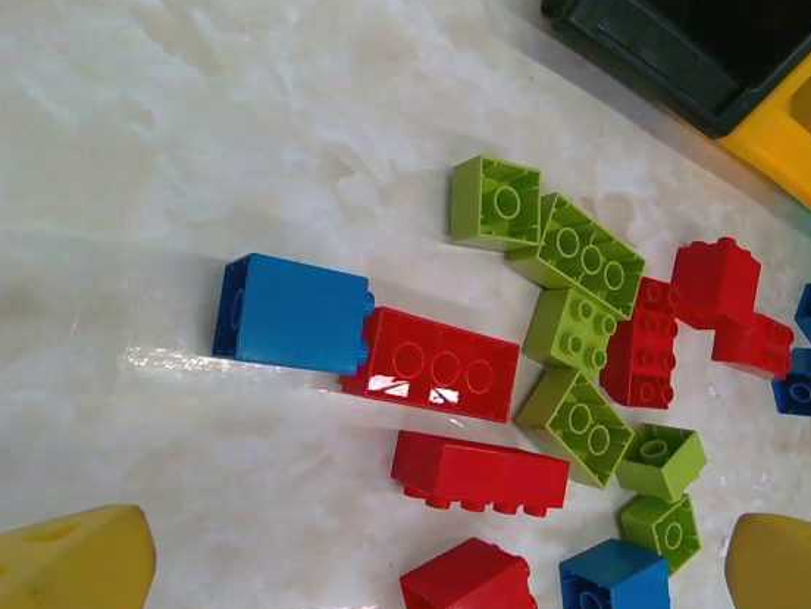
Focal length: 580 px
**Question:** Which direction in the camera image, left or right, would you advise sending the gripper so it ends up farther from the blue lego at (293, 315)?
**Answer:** Right

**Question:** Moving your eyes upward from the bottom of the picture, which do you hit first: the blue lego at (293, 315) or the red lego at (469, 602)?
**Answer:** The red lego

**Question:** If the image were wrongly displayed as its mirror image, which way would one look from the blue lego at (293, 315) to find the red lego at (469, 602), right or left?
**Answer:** Left

